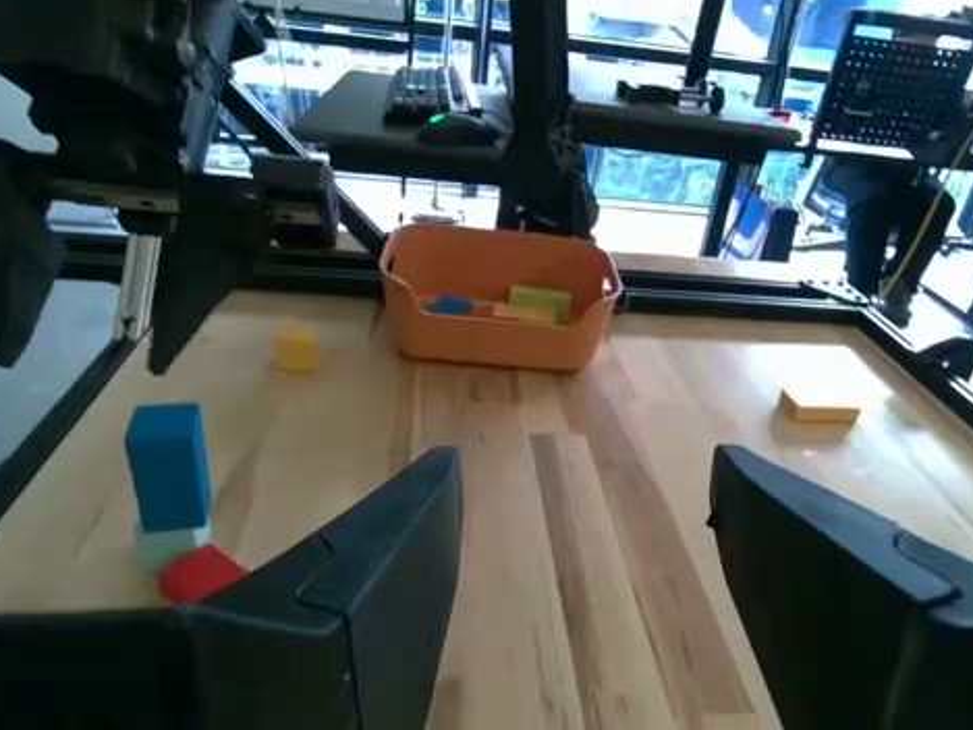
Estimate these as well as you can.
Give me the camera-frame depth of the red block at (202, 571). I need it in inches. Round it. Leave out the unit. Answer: 14
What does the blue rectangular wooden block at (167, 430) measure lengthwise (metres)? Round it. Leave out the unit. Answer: 0.07
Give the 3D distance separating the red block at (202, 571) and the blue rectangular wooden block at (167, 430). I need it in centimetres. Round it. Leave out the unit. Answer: 8
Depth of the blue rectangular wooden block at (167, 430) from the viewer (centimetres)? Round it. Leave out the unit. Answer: 33
